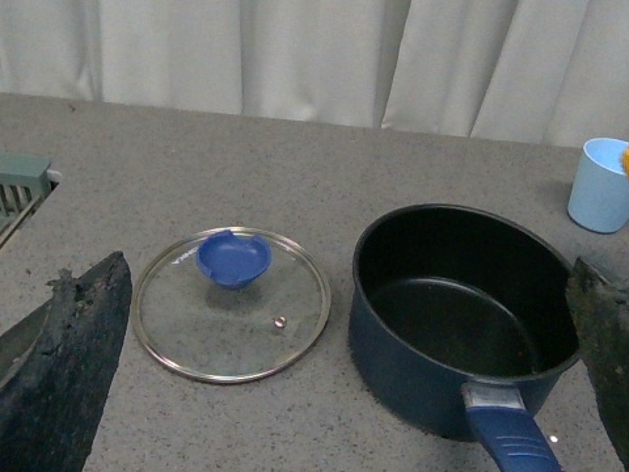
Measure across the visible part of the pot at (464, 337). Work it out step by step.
Actual span ≈ 17.7 cm
Edges: (456, 438), (472, 208)
Span in pixels = √((472 − 456)² + (438 − 208)²) = 231 px
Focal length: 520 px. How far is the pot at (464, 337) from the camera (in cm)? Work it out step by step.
Distance = focal length × actual span ÷ span in pixels = 520 × 17.7 ÷ 231 = 39.8 cm
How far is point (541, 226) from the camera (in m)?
0.58
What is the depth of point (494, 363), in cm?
41.0
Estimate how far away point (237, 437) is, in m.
0.35
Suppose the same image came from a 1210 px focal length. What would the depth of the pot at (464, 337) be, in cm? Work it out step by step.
Distance = focal length × actual span ÷ span in pixels = 1210 × 17.7 ÷ 231 = 92.7 cm
